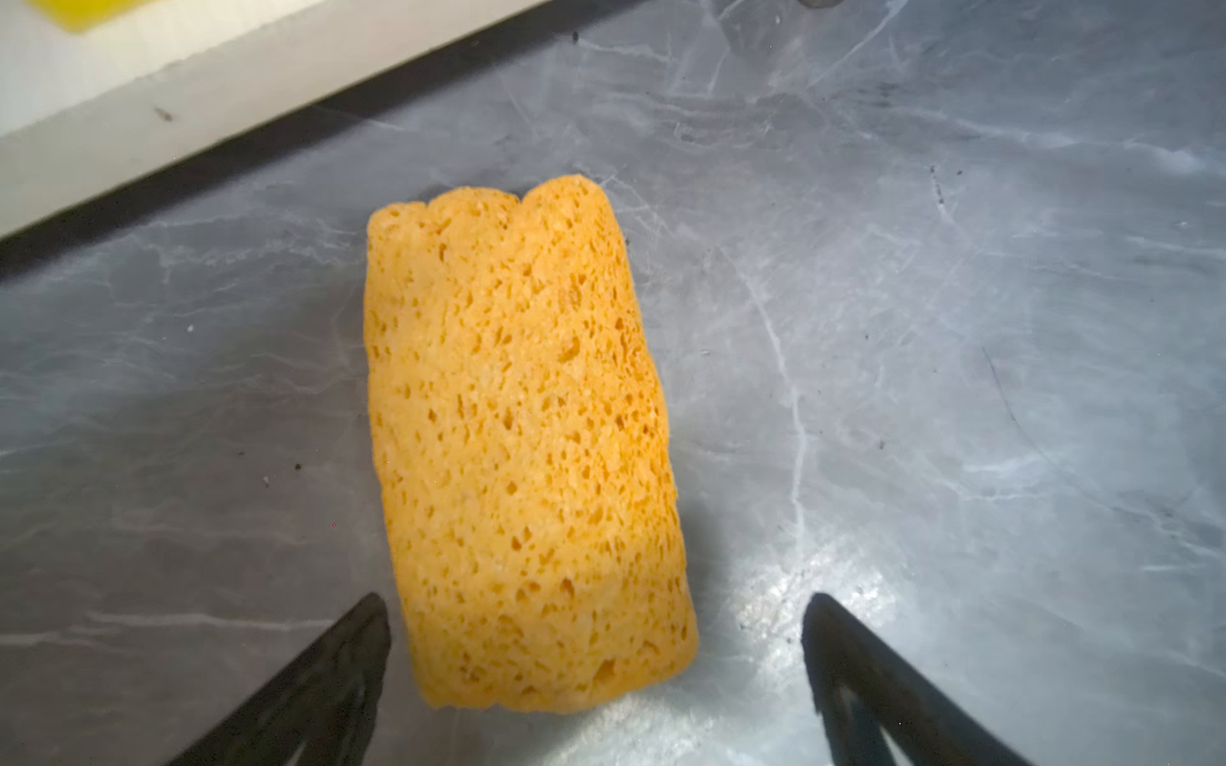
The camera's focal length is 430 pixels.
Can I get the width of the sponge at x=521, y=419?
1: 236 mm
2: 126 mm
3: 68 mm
3
